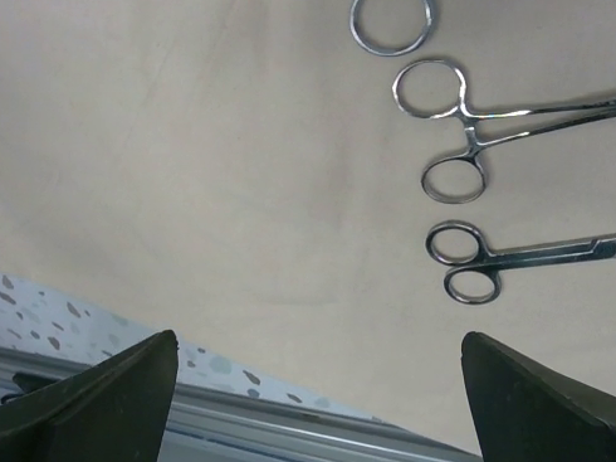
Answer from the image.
> teleop check: sideways distance from claw to the wrap sheet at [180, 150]?
a) 7 centimeters to the right b) 7 centimeters to the left
b) 7 centimeters to the left
> What distance along the pointing axis separates the jaws from the wrap sheet?
a) 26 centimeters b) 14 centimeters
b) 14 centimeters
